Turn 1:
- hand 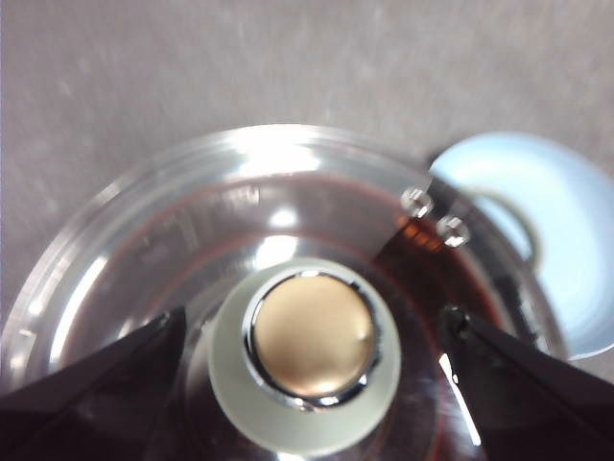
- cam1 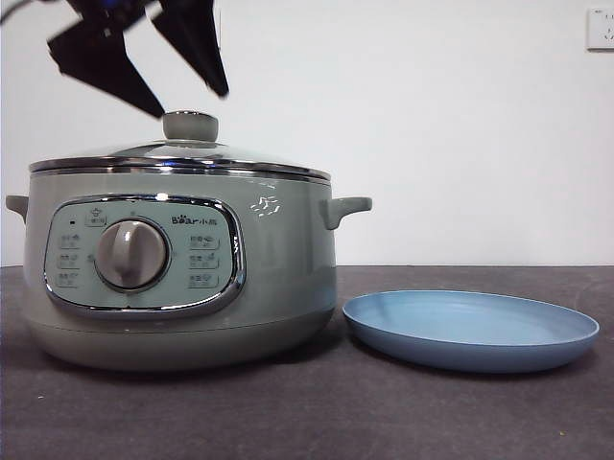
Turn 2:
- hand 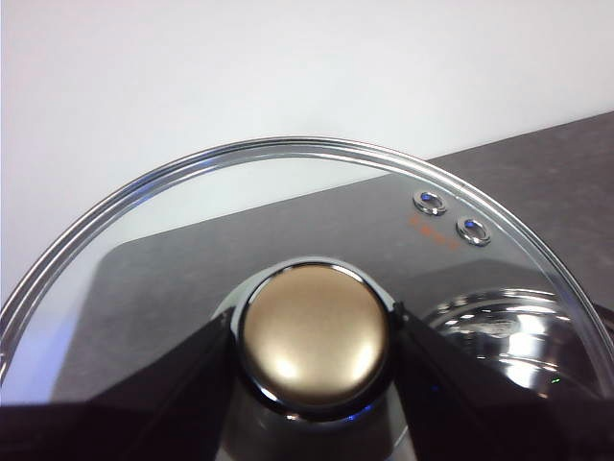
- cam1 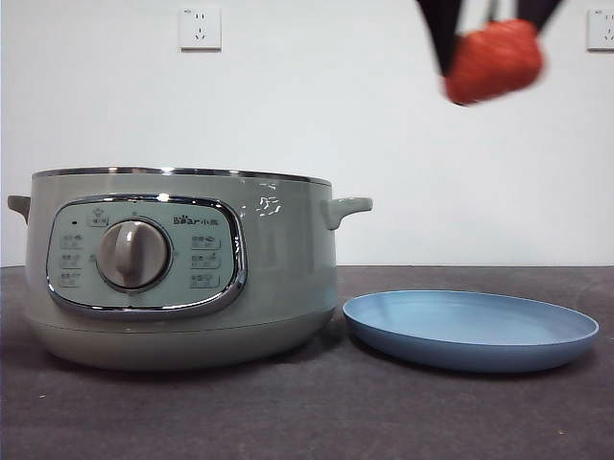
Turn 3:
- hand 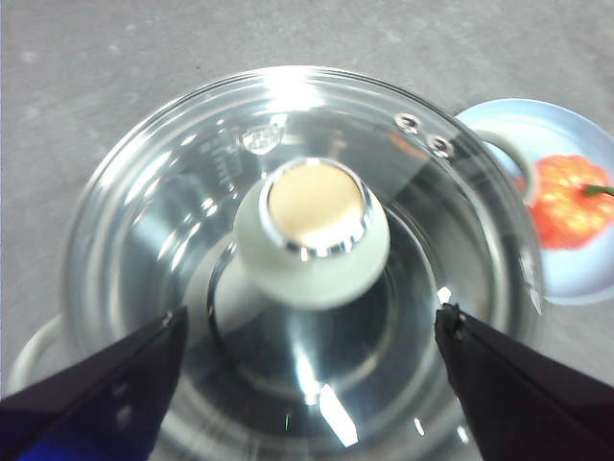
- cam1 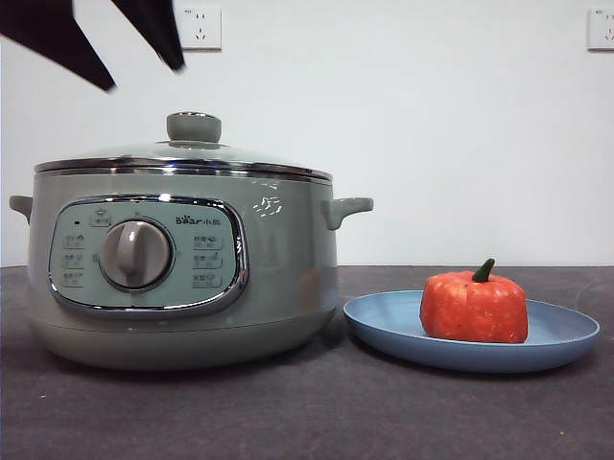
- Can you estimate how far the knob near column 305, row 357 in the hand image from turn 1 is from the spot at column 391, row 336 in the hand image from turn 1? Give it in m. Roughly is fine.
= 0.04
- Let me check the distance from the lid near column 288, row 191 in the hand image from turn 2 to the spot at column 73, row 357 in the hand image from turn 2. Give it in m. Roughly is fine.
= 0.46
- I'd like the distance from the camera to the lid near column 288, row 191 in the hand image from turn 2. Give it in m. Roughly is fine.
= 0.86
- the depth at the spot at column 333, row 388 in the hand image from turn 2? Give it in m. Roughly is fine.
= 0.10
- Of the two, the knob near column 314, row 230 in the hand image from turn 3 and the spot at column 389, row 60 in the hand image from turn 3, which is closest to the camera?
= knob near column 314, row 230 in the hand image from turn 3
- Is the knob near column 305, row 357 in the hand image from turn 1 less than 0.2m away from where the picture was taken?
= yep
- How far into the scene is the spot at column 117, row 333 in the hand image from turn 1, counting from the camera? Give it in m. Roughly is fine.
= 0.23
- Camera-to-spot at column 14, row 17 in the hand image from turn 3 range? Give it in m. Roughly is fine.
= 0.47
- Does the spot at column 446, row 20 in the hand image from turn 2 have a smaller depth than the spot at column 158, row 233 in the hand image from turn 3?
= nope
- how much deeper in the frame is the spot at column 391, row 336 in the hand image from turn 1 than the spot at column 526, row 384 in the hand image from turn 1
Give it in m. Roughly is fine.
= 0.08
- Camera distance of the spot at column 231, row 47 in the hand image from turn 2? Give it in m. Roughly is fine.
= 0.69
